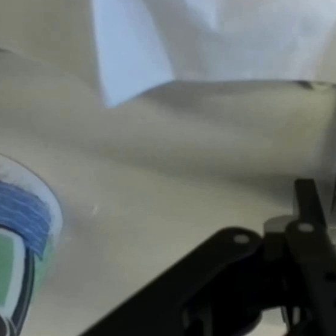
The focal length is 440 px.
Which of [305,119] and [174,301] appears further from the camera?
[305,119]

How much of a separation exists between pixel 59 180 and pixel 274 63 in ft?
0.328

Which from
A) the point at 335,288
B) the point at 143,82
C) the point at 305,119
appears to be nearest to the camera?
the point at 335,288

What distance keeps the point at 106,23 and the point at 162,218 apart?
0.091m

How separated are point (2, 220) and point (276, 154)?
0.097 meters

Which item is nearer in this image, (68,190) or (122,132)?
(122,132)

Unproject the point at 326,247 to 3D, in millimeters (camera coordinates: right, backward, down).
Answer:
(41, -111, 21)

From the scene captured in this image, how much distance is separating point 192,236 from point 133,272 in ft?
0.129

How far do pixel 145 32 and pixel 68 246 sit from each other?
118 mm

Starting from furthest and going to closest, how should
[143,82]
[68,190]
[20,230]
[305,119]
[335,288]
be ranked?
[68,190], [20,230], [305,119], [143,82], [335,288]

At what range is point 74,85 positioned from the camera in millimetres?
158

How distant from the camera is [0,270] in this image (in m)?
0.155

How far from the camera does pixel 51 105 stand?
16.5 centimetres

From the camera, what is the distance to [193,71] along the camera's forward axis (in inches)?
5.20

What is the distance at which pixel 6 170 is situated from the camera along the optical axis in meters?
0.180

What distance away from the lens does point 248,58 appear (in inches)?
5.13

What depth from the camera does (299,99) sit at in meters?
0.143

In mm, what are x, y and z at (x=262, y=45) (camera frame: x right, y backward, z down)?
(28, -129, -37)

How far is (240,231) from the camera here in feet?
0.394

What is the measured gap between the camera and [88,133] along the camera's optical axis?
0.170 meters

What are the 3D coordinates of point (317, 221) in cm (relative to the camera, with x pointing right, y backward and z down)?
(4.4, -12.6, 1.6)

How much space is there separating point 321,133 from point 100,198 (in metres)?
0.094

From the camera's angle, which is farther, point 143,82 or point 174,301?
point 143,82
